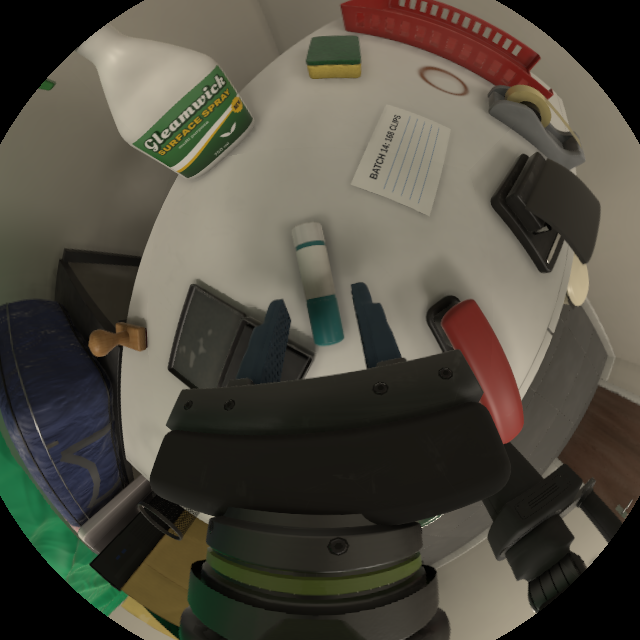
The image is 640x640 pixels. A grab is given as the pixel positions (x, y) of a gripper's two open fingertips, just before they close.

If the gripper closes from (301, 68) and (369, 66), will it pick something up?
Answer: Yes

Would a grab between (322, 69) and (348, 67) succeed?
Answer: No

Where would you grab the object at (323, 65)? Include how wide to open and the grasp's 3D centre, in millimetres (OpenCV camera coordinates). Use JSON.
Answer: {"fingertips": [[303, 62], [368, 60]], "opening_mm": 86, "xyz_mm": [20, -342, 139]}

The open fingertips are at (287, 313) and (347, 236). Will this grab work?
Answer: Yes

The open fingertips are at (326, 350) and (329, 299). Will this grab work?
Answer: No

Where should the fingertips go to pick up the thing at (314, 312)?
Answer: [[292, 289], [347, 278]]

